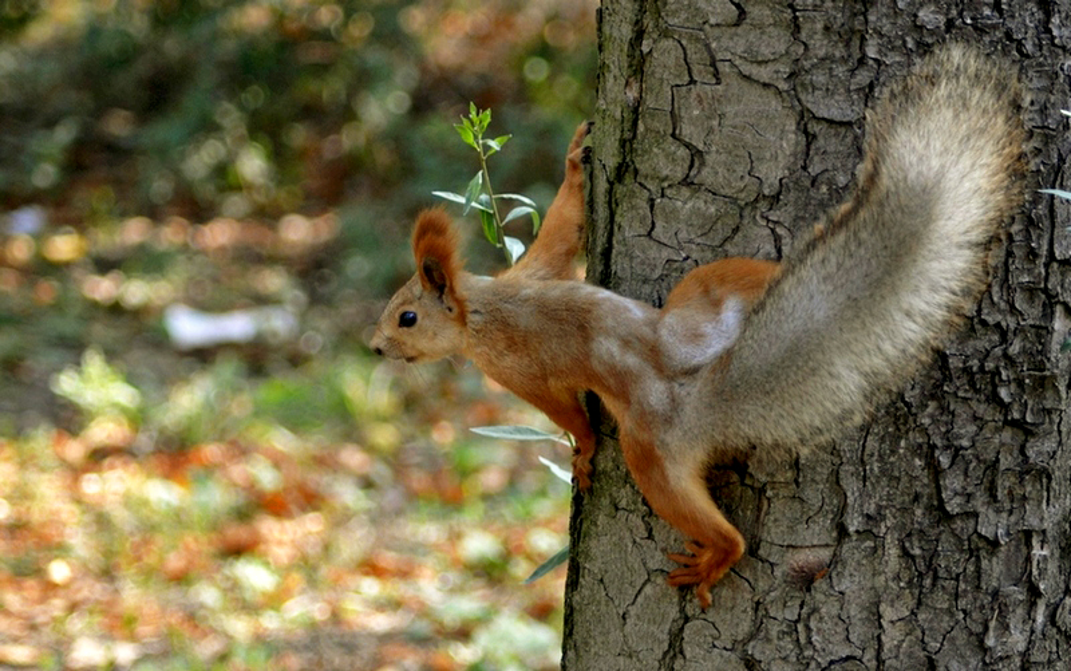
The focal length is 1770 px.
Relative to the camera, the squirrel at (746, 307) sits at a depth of 80.1 centimetres.
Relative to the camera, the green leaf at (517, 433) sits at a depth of 93.0 centimetres.
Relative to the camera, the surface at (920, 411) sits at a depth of 80.2 centimetres.
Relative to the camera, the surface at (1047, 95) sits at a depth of 79.5 centimetres.
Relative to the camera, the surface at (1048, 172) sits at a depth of 80.2 centimetres.
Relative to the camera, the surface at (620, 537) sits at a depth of 87.4 centimetres.
